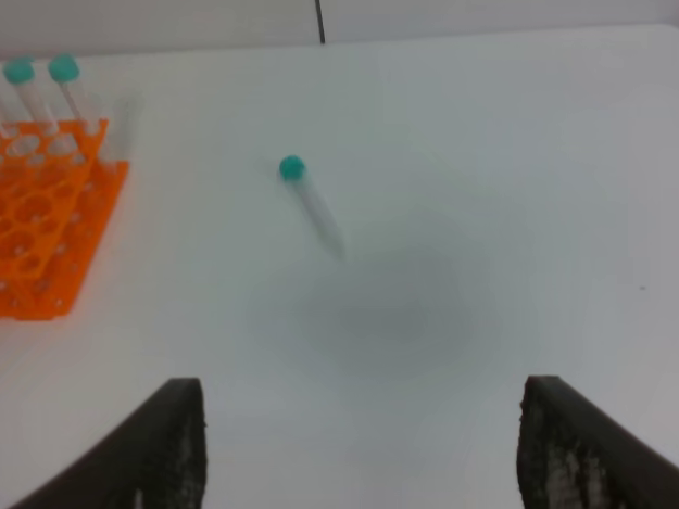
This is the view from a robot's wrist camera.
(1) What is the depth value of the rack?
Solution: About 47.3 centimetres
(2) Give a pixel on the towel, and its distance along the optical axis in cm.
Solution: Can't see any towel
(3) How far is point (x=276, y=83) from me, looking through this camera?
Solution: About 65.5 centimetres
